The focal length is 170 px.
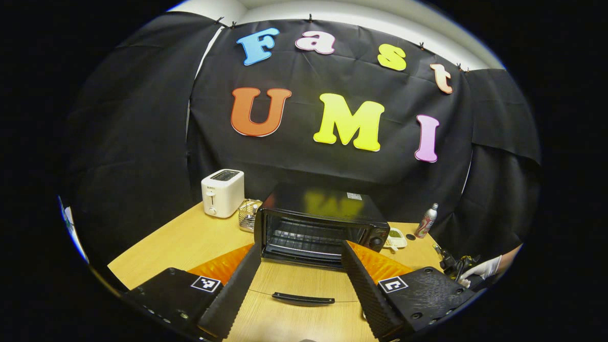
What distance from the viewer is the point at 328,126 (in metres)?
0.73

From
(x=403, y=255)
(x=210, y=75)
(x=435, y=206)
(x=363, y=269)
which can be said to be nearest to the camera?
(x=363, y=269)

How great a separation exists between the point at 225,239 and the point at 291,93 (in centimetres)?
75.1

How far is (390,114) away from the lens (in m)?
0.69

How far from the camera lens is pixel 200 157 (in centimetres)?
74.9

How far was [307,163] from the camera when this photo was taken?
2.471 ft

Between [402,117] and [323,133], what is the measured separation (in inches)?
16.86

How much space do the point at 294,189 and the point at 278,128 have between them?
0.39 meters

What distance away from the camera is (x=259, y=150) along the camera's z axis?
0.75 metres

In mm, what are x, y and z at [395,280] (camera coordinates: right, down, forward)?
(52, 70, 61)

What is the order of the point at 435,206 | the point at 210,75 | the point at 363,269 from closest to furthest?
1. the point at 363,269
2. the point at 435,206
3. the point at 210,75

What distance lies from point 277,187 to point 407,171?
647 mm

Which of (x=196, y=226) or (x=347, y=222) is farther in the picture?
(x=196, y=226)

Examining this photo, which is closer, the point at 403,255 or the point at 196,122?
the point at 403,255

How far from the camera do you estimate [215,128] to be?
0.72 meters

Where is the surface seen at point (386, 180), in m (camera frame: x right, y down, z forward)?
(0.408, 0.048, 0.730)

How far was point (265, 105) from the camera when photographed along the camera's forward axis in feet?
2.36

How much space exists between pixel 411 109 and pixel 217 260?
964 mm

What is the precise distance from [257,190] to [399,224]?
2.326ft

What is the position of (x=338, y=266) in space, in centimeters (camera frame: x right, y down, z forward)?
(9.4, 29.2, 36.5)

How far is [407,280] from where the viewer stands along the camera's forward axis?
57 mm

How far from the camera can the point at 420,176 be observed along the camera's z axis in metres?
0.70
